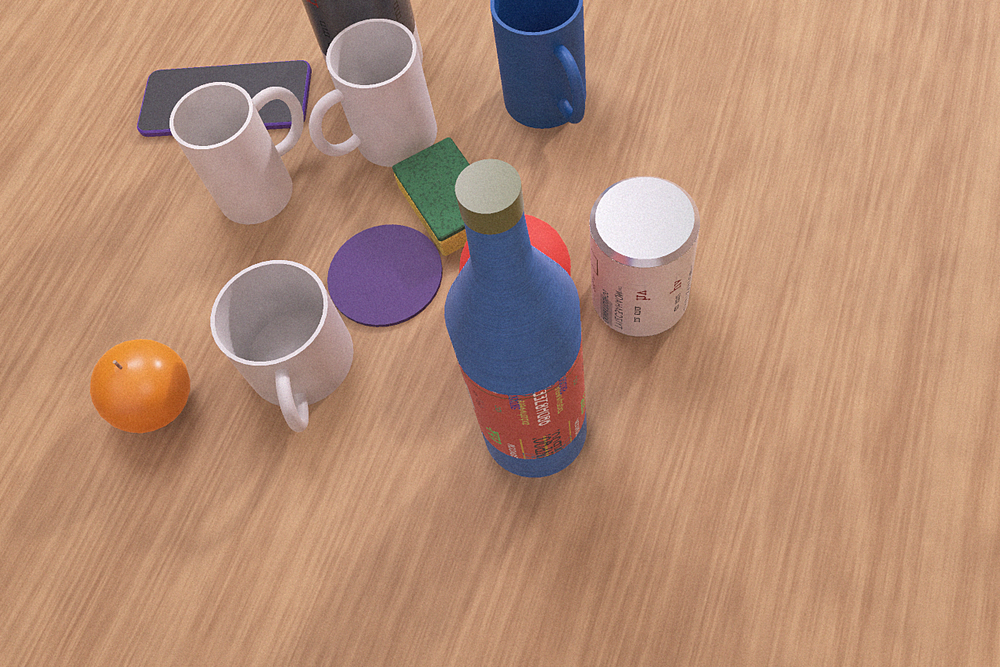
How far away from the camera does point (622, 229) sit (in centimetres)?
63.0

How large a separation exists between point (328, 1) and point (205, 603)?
468 millimetres

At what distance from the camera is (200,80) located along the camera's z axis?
87.1cm

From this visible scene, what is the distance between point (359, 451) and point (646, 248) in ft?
0.845

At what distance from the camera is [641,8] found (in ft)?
2.840

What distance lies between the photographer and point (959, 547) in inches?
24.44

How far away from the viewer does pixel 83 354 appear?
0.759 meters

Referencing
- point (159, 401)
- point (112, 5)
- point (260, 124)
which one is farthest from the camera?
point (112, 5)

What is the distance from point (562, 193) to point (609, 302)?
0.140m

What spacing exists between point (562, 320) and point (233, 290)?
0.973 feet

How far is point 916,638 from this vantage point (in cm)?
59.9

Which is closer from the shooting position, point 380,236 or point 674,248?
point 674,248

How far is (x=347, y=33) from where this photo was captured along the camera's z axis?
756 mm

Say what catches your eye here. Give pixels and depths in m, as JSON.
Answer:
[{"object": "coaster", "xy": [384, 276], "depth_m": 0.758}, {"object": "mug", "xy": [380, 108], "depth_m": 0.746}]

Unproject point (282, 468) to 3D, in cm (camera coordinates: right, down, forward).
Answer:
(-16.1, 10.0, 69.6)

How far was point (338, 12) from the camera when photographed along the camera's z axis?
0.758 m

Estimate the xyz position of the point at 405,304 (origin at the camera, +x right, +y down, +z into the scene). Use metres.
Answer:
(-0.075, -0.023, 0.744)

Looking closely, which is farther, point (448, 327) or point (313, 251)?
point (313, 251)
